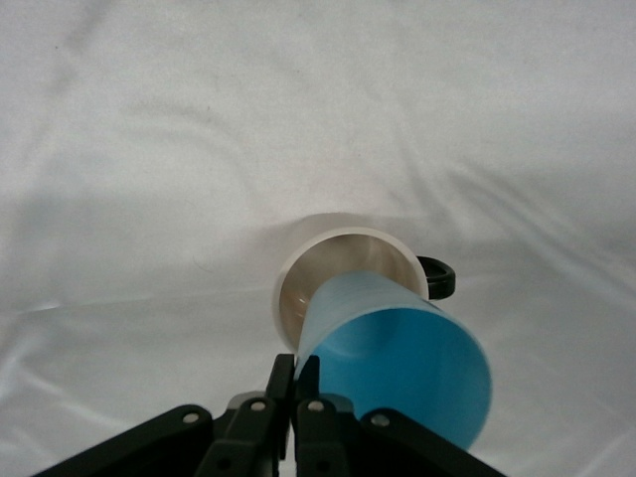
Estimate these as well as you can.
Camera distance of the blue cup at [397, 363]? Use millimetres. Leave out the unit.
209
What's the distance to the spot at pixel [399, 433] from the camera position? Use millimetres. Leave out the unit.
103
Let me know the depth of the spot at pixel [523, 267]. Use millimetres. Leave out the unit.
332
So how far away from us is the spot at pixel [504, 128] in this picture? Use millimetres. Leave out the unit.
303
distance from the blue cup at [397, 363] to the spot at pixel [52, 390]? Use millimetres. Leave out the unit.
283
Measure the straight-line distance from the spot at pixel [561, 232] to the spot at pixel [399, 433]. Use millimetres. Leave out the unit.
298
